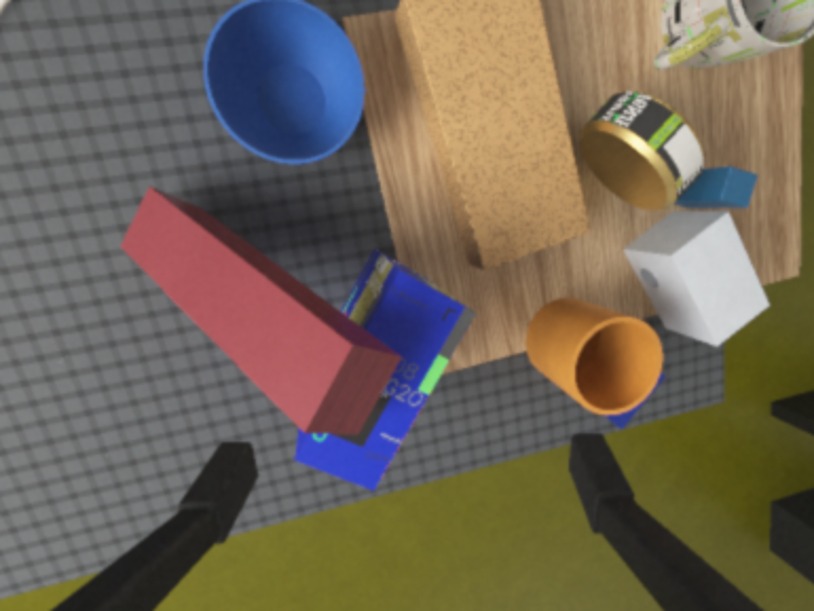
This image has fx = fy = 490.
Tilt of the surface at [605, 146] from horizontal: 90°
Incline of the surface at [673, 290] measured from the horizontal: 90°
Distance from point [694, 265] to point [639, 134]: 110 mm
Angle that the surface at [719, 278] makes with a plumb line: 90°
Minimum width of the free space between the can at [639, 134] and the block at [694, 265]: 26 mm
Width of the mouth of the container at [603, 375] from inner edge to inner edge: 65 mm
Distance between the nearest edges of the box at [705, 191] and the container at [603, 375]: 103 mm
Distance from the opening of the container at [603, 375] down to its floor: 79 mm
